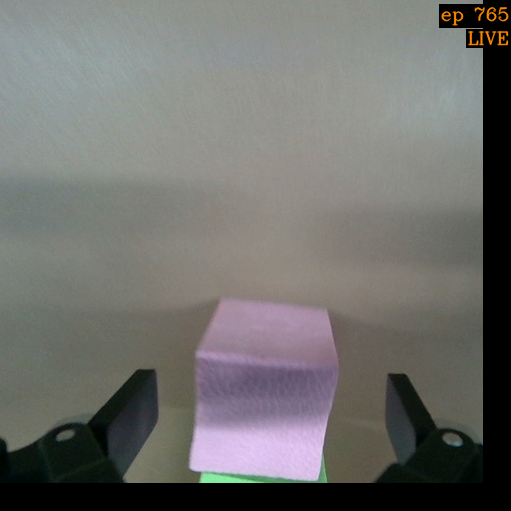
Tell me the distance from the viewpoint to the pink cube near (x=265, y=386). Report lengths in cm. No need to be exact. 16
